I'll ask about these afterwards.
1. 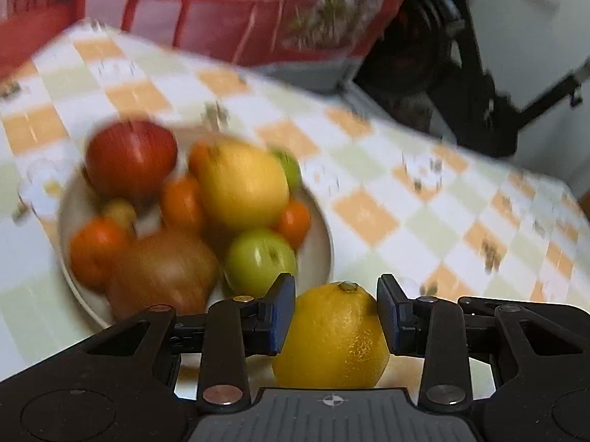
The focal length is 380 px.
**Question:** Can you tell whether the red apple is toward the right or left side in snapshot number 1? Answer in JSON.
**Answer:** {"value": "left"}

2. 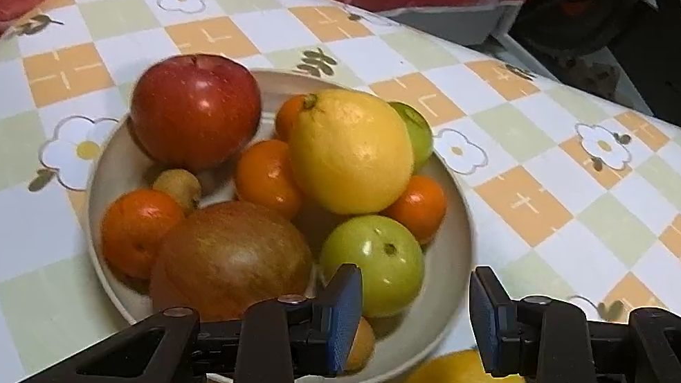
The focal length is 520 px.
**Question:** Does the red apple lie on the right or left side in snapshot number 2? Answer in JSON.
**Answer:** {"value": "left"}

